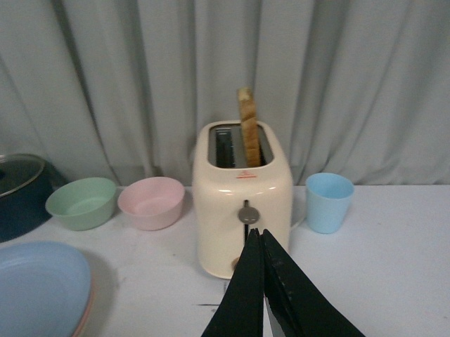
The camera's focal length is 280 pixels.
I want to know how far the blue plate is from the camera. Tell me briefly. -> The depth of the blue plate is 38.8 centimetres.
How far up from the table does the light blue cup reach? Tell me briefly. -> The light blue cup stands 8.2 centimetres high.
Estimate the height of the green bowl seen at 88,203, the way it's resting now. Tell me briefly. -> The green bowl seen at 88,203 stands 4.6 centimetres high.
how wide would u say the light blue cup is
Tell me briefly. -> The light blue cup is approximately 6.6 centimetres in width.
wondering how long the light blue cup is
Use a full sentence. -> A ruler laid along the light blue cup would read about 10.4 centimetres.
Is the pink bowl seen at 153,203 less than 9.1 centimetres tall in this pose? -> yes
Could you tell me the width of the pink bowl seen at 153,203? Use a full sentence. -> The span of the pink bowl seen at 153,203 from edge to edge is 11.3 centimetres.
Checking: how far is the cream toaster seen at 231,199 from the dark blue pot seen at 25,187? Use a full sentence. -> The estimated distance from the dark blue pot seen at 25,187 to the cream toaster seen at 231,199 is 37.0 centimetres.
